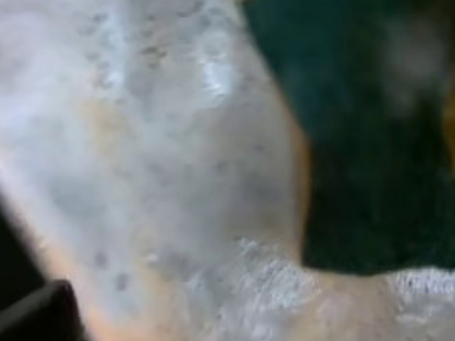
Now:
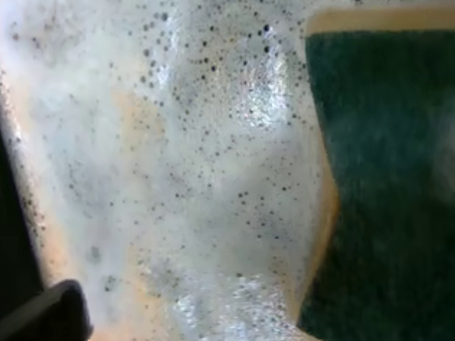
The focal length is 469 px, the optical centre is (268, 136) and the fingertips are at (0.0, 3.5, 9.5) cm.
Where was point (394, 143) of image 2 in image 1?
[341, 78]
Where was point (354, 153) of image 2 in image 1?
[310, 97]
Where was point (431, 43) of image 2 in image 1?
out of view
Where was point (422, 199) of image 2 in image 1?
[379, 121]
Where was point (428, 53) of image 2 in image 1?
out of view
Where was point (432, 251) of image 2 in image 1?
[400, 165]
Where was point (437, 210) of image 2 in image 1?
[395, 127]
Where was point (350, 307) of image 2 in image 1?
[342, 235]
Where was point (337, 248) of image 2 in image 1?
[318, 188]
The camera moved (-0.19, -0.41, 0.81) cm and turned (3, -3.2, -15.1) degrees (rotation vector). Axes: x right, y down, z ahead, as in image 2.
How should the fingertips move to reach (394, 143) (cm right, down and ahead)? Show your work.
Same point in image 1: (341, 78)
Lens distortion: small
Without the rotation = (341, 78) rotated by (-3, 3.2, 15.1) degrees = (377, 127)
Disparity in x = 377 - 394 = -17 px
Pixels from centre = 377 - 268 = 109 px
Depth = (focal length * move right - pixels from centre * move ahead) / disparity = (469 * (-0.19) - 109 * 0.81) / (-17) = (-89.11 - 88.29) / (-17) = -177.4 / (-17) = 10.4 cm
Right of the camera = (x - centre x) * depth / focal length = (394 - 268) * 10.4 / 469 = 2.8 cm
Down from the camera = (y - centre y) * depth / focal length = (143 - 136) * 10.4 / 469 = 0.2 cm
Offset = (right, down, depth) - fingertips = (2.8, 0.2, 10.4) - (0.0, 3.5, 9.5) = (2.8, -3.3, 0.9) cm
Between the fingers? no
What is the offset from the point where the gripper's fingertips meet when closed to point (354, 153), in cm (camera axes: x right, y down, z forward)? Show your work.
Same point in image 1: (310, 97)
Lens distortion: small
Without the rotation = (310, 97) rotated by (-3, 3.2, 15.1) degrees = (342, 137)
Disparity in y = 137 - 153 = -16 px
Pixels from centre = 137 - 136 = 1 px
Depth = (focal length * move down - pixels from centre * move ahead) / disparity = (469 * (-0.41) - 1 * 0.81) / (-16) = (-192.29 - 0.81) / (-16) = -193.1 / (-16) = 12.1 cm
Right of the camera = (x - centre x) * depth / focal length = (354 - 268) * 12.1 / 469 = 2.2 cm
Down from the camera = (y - centre y) * depth / focal length = (153 - 136) * 12.1 / 469 = 0.4 cm
Offset = (right, down, depth) - fingertips = (2.2, 0.4, 12.1) - (0.0, 3.5, 9.5) = (2.2, -3.1, 2.6) cm
Between the fingers? no
